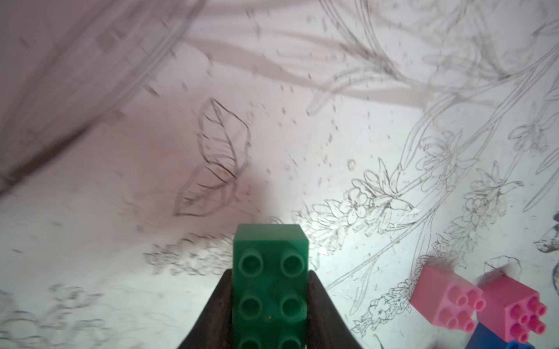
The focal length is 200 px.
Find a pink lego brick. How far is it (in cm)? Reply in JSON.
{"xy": [447, 299], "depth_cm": 13.6}
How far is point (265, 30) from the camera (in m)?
0.106
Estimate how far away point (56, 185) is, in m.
0.102
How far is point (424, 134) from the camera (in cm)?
13.3
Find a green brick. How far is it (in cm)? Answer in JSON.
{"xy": [270, 247], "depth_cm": 8.2}
